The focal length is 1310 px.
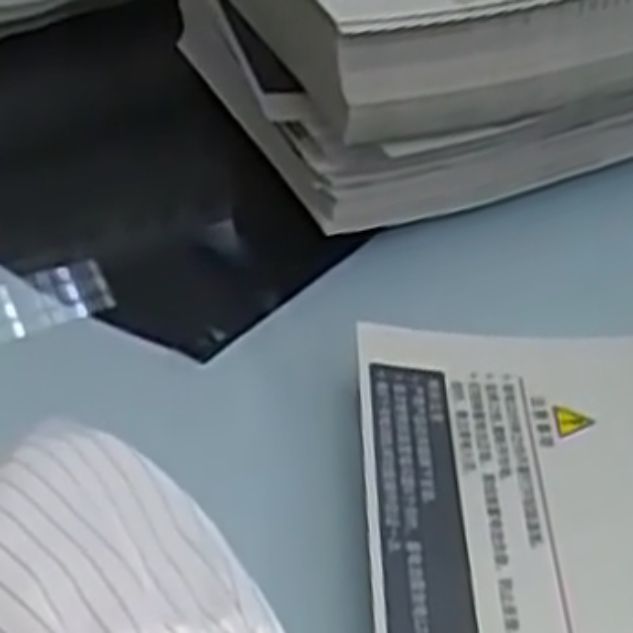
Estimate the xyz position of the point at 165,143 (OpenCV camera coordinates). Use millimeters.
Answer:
(-62, -71, 539)

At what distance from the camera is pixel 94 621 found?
0.206 meters

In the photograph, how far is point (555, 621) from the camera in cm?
29.0

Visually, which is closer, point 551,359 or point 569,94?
point 551,359

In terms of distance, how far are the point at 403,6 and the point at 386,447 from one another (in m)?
0.122

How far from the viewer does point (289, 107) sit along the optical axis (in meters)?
0.392

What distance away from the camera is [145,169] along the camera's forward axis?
1.774 ft

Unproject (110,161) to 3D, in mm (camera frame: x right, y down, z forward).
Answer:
(-84, -63, 534)

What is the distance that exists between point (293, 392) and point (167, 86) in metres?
0.202

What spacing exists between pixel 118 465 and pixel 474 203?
0.196 meters

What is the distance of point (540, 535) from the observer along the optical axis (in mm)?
302

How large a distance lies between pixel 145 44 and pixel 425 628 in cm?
30.9

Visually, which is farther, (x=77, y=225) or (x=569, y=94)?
(x=77, y=225)

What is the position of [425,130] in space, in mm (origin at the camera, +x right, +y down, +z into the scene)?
(31, -53, 373)

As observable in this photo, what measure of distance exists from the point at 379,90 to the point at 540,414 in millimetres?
97

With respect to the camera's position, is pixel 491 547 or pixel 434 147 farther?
pixel 434 147

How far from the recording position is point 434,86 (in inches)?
14.17

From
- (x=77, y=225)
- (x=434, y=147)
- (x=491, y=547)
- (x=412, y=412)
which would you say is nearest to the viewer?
(x=491, y=547)

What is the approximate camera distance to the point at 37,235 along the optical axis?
54.8 cm

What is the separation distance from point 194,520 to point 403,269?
172mm

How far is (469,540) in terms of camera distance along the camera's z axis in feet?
0.969

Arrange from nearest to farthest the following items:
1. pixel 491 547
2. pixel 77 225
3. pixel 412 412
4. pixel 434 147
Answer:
pixel 491 547, pixel 412 412, pixel 434 147, pixel 77 225

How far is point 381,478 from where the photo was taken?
30.9 centimetres
